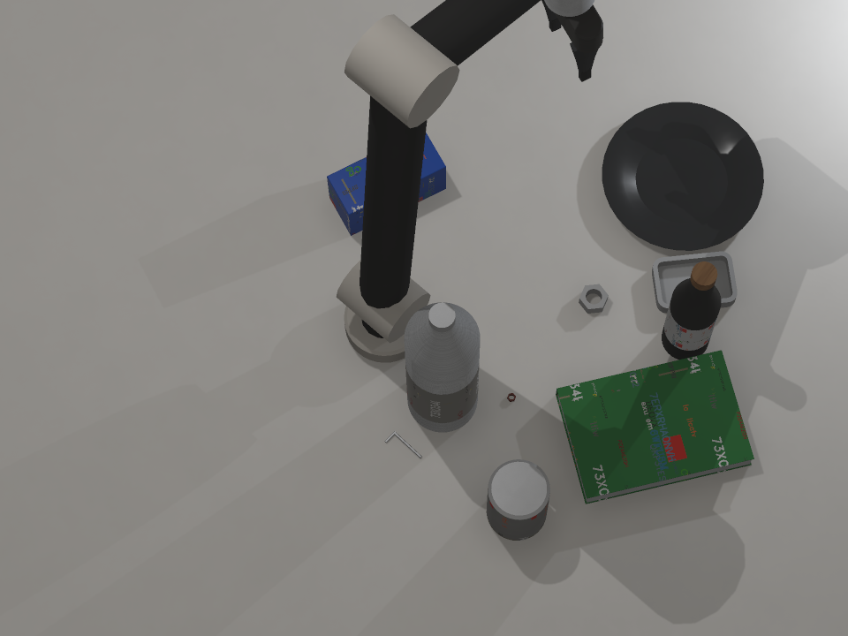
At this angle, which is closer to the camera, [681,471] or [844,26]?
[681,471]

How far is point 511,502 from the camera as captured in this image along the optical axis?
2.71 m

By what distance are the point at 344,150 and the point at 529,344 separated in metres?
0.36

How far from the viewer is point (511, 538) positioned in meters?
2.79

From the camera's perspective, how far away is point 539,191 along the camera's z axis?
116.40 inches

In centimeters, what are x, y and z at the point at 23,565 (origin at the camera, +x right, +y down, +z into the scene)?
(-49.0, 30.3, 279.7)

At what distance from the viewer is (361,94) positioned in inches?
118.31

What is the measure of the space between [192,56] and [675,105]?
63.9 centimetres

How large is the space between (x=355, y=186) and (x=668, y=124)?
0.42m

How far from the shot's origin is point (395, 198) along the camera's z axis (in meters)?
2.48

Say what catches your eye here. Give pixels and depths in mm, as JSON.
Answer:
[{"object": "can", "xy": [518, 499], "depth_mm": 2706}, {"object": "nut", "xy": [593, 306], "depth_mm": 2884}]

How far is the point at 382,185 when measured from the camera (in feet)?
8.08

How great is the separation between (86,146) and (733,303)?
2.827 feet

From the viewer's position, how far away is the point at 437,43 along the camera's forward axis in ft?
7.50

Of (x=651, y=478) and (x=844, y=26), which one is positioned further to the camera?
(x=844, y=26)

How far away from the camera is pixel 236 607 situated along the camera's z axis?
9.112ft

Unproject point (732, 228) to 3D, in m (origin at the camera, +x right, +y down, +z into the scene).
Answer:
(0.394, -0.114, 2.918)

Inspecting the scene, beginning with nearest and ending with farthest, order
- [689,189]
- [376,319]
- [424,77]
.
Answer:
[424,77] < [376,319] < [689,189]
